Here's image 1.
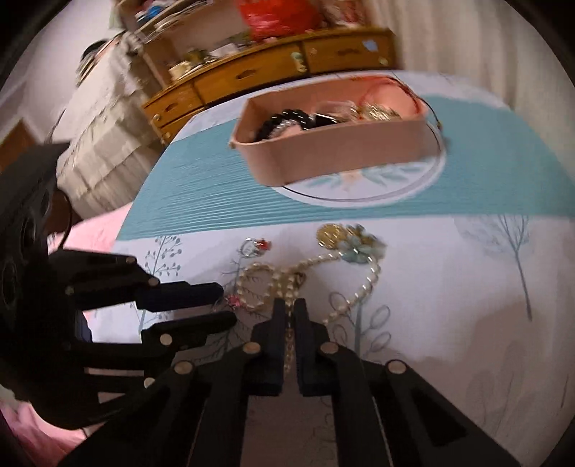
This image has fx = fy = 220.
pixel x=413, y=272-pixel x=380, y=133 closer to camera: pixel x=413, y=272
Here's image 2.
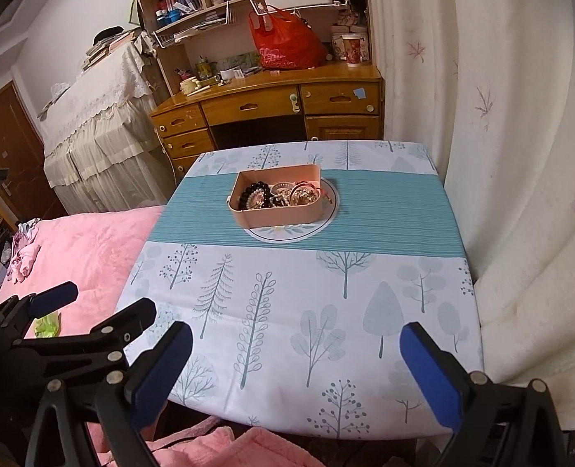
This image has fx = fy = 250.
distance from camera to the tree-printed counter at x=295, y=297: 37.9 cm
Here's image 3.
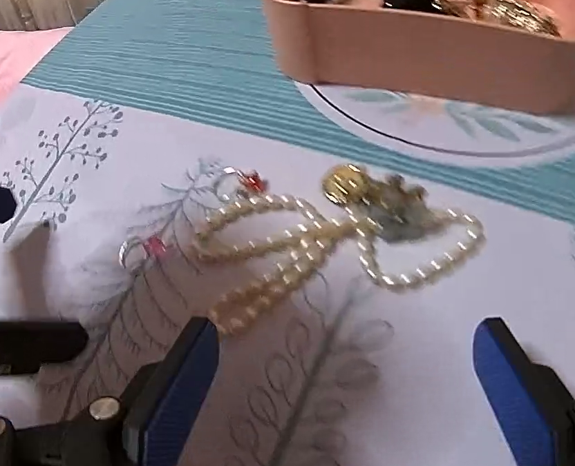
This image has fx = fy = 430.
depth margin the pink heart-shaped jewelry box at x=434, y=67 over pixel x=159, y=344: 2.5 cm
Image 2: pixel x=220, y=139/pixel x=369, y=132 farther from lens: pixel x=220, y=139
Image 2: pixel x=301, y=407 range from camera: 27.0 cm
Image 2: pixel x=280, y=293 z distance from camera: 38.9 cm
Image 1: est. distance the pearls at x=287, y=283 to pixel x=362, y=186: 9.8 cm
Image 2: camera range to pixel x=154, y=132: 131.7 cm
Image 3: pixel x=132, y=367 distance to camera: 15.1 cm
